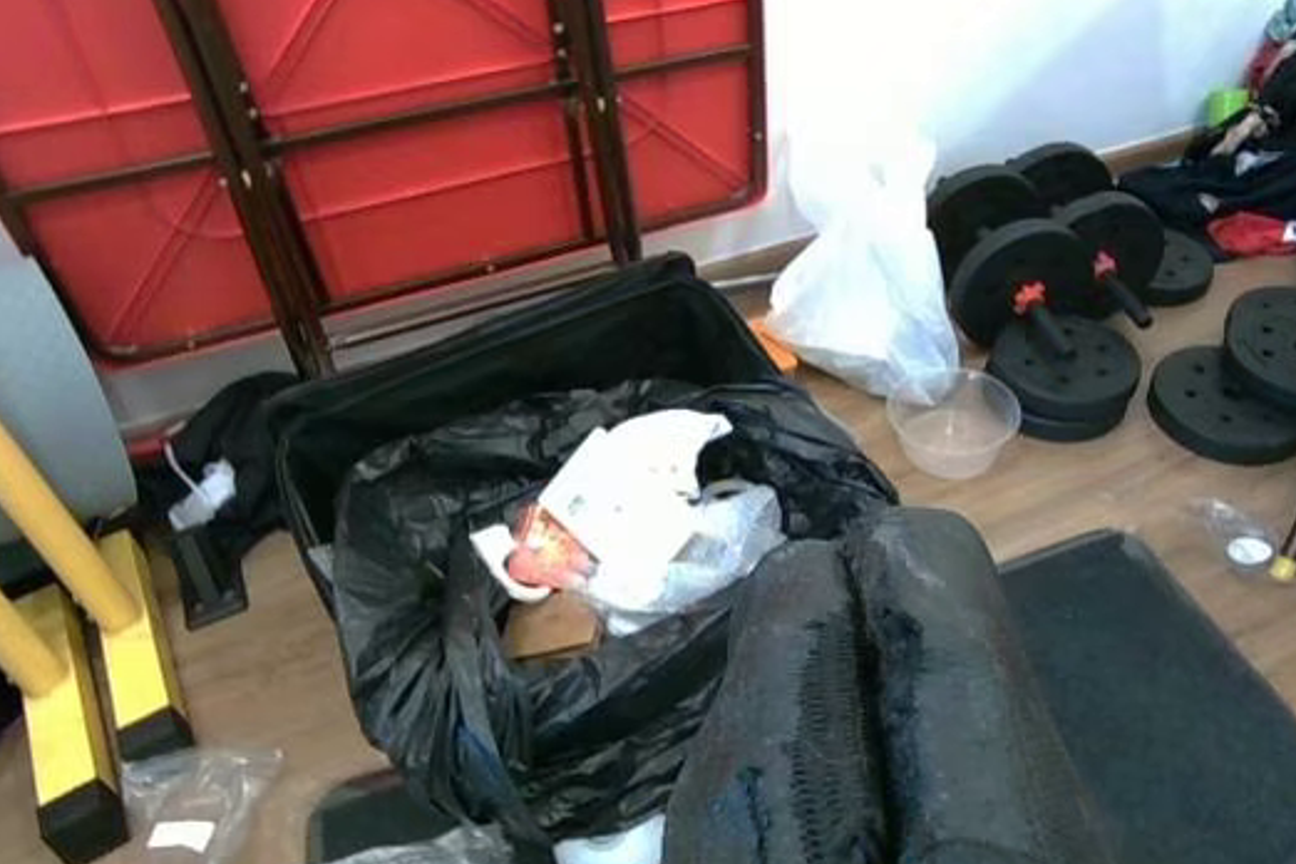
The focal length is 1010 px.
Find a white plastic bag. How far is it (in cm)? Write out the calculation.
Pixel: (862, 301)
Endpoints: (854, 145), (865, 388)
Span in pixels = sqrt((865 - 854)**2 + (388 - 145)**2) = 243 px
Actual span ~ 34.5 cm
Depth = focal length * actual span / span in pixels = 1010 * 34.5 / 243 = 143.4 cm
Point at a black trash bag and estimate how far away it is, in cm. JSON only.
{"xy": [564, 748], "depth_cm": 86.4}
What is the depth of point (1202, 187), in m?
1.757
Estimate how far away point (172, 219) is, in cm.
109.6
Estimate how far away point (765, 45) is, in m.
1.391
